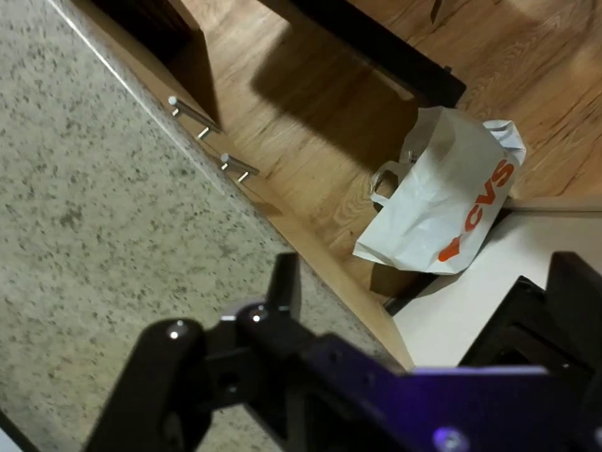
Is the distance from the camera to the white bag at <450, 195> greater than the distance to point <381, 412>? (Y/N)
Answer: Y.
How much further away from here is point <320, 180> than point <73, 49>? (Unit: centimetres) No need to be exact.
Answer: Point <320, 180> is 80 cm farther back.
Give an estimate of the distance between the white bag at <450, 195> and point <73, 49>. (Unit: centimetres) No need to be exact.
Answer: 70 cm or so.
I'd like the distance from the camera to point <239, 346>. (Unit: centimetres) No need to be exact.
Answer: Estimated at 11 cm.
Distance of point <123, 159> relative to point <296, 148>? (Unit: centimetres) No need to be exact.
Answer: Around 82 cm.
